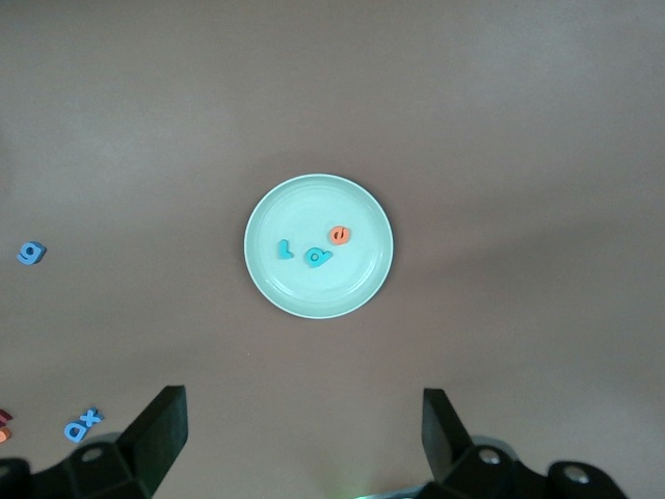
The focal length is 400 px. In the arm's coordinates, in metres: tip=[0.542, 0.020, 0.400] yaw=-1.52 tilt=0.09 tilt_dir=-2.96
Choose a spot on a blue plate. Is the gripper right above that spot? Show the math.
Blue plate: pixel (317, 234)
Going straight down, the gripper lands at: (320, 235)
Error right in the picture ~ -0.005 m
Error up in the picture ~ 0.001 m
Picture right, in the arm's axes = (cos(yaw), sin(yaw)) = (cos(-1.52), sin(-1.52)) = (0.051, -0.999)
Picture up, in the arm's axes = (-sin(yaw), cos(yaw)) = (0.999, 0.051)
Move = error right * picture right + error up * picture up = -0.005 * (0.051, -0.999) + 0.001 * (0.999, 0.051) = (0.001, 0.005) m
New position = tip + move = (0.542, 0.020) + (0.001, 0.005) = (0.543, 0.025) m
Distance to move = sqrt(0.001**2 + 0.005**2) = 0.005 m
Lined up (within 0.02 m)? 0.005 < 0.02, so yes
